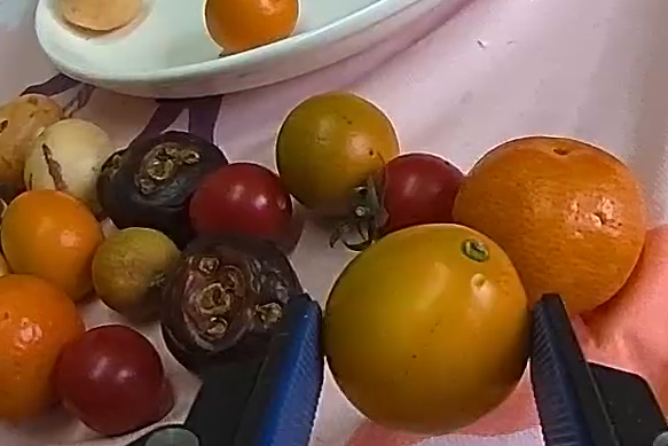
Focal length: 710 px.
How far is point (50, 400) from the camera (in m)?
0.17
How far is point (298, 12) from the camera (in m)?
0.27
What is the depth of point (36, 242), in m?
0.20
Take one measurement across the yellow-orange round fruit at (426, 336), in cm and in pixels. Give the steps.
Physical size ≈ 3.7 cm
Opposite edges: (426, 224), (426, 433)
Size in the image = 433 − 224 = 209 px
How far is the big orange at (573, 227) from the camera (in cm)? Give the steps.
Physical size ≈ 4.5 cm
Opposite edges: (496, 146), (626, 282)
Size in the image = √((626 − 496)² + (282 − 146)²) = 188 px
Distance = focal length × physical size / size in the image = 710 × 4.5 / 188 = 17.0 cm
